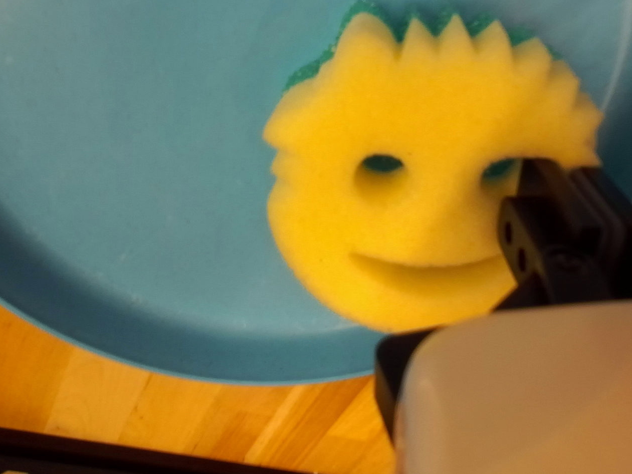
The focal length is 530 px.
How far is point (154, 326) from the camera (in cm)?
21.0
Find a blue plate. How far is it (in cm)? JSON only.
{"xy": [82, 59], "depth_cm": 16.1}
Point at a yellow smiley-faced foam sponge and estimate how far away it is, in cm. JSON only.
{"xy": [400, 131], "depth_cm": 14.2}
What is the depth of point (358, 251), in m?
0.161
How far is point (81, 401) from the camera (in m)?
0.260
